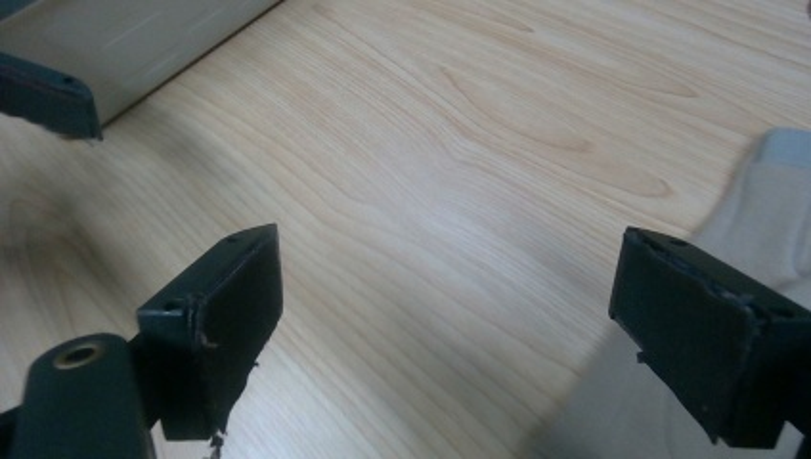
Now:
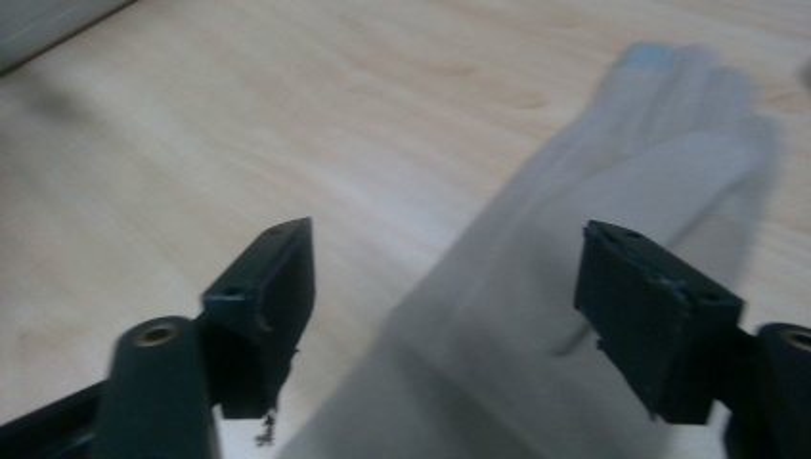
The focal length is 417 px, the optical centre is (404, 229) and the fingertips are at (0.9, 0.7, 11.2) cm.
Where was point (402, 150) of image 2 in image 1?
[521, 241]
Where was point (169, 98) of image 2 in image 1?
[271, 161]
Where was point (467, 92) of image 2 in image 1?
[587, 173]
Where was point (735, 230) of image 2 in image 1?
out of view
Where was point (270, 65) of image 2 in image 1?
[371, 128]
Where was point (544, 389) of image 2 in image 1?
out of view
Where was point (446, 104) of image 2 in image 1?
[565, 186]
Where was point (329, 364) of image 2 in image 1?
out of view
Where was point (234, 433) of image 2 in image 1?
out of view
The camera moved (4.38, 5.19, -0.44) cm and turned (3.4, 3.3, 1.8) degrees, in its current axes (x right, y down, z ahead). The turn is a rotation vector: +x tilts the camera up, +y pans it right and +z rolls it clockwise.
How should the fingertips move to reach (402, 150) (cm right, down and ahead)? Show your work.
Match in image 1: (521, 241)
Lens distortion: small
Without the rotation = (521, 241) rotated by (-3.4, -3.3, -1.8) degrees = (497, 262)
Parallax in y = 262 - 150 = 112 px
Pixels from centre = 262 - 229 = 33 px
Depth = (focal length · move down - pixels from centre · move ahead) / parallax = (417 · 5.19 - 33 · (-0.44)) / 112 = (2164.23 - (-14.52)) / 112 = 2178.75 / 112 = 19.5 cm
Right of the camera = (x - centre x) · depth / focal length = (402 - 404) · 19.5 / 417 = -0.1 cm
Down from the camera = (y - centre y) · depth / focal length = (150 - 229) · 19.5 / 417 = -3.7 cm
Offset = (right, down, depth) - fingertips = (-0.1, -3.7, 19.5) - (0.9, 0.7, 11.2) = (-1.0, -4.4, 8.3) cm
Between the fingers? no
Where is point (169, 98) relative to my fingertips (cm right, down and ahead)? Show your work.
Match in image 1: (271, 161)
Lens distortion: small
Without the rotation = (271, 161) rotated by (-3.4, -3.3, -1.8) degrees = (243, 190)
Parallax in y = 190 - 98 = 92 px
Pixels from centre = 190 - 229 = -39 px
Depth = (focal length · move down - pixels from centre · move ahead) / parallax = (417 · 5.19 - (-39) · (-0.44)) / 92 = (2164.23 - 17.16) / 92 = 2147.07 / 92 = 23.3 cm
Right of the camera ≈ -13.3 cm
Down from the camera ≈ -7.4 cm
Offset = (right, down, depth) - fingertips = (-13.3, -7.4, 23.3) - (0.9, 0.7, 11.2) = (-14.2, -8.1, 12.1) cm
Between the fingers? no
